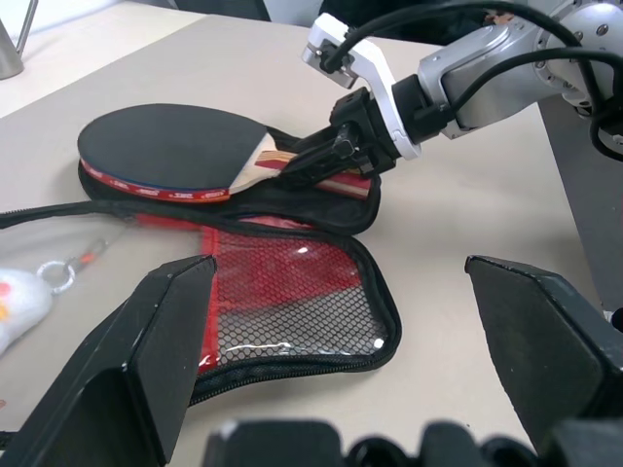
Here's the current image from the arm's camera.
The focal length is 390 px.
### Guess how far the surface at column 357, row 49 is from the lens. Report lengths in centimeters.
Somewhere near 24.7 cm.

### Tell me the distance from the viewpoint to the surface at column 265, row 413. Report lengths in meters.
Depth: 0.203 m.

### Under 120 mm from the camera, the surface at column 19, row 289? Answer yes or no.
No.

